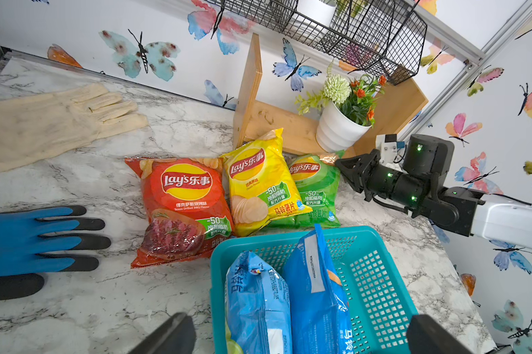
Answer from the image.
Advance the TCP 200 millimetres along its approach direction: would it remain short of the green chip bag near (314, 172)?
yes
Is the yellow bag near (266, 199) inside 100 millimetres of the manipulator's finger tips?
no
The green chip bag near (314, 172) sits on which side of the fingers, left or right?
right
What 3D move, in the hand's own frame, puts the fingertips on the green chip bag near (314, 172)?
31 millimetres to the right, 98 millimetres down, 404 millimetres forward
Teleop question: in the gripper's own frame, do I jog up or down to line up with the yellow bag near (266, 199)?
down
